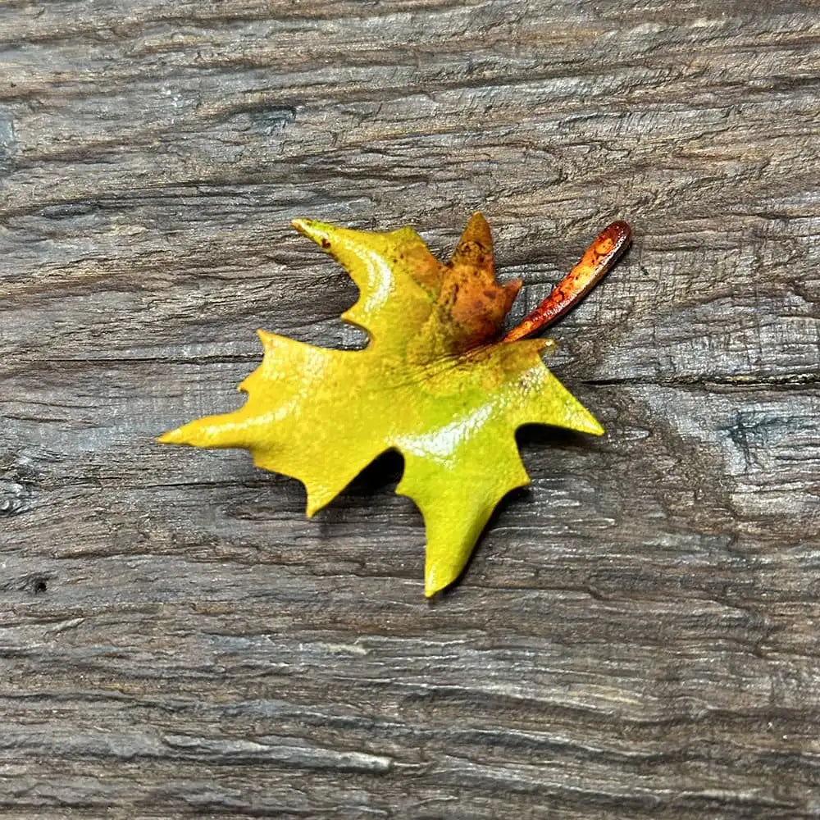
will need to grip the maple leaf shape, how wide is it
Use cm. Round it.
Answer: roughly 5 centimeters
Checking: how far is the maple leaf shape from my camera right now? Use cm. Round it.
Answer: roughly 15 centimeters
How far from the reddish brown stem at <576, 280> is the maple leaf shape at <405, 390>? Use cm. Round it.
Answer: roughly 3 centimeters
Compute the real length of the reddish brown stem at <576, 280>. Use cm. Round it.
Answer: roughly 2 centimeters
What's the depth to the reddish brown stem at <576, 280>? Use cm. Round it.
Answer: roughly 16 centimeters
